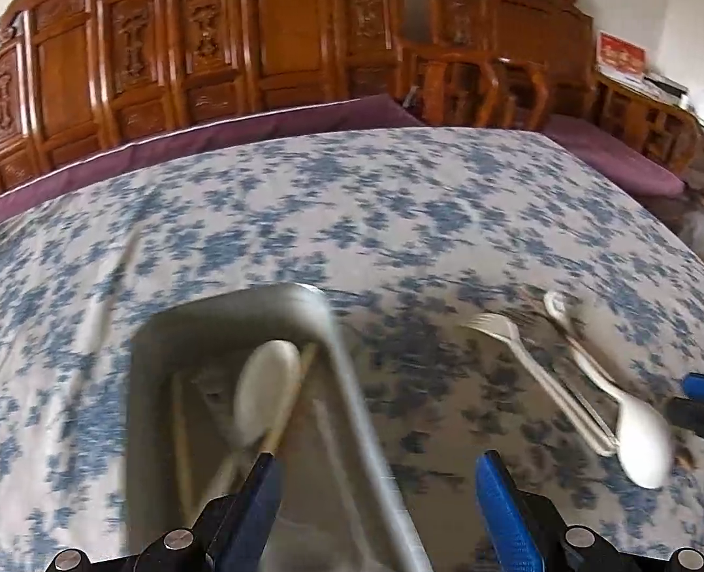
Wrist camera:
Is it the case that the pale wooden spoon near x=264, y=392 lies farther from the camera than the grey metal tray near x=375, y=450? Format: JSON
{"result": true}

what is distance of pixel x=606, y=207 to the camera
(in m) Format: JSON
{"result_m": 0.478}

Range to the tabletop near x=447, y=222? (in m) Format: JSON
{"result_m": 0.408}

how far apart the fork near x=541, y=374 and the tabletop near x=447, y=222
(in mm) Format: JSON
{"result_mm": 207}

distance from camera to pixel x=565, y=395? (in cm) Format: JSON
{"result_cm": 23.7}

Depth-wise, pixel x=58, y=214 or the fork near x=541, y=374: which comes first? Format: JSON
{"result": "fork near x=541, y=374"}

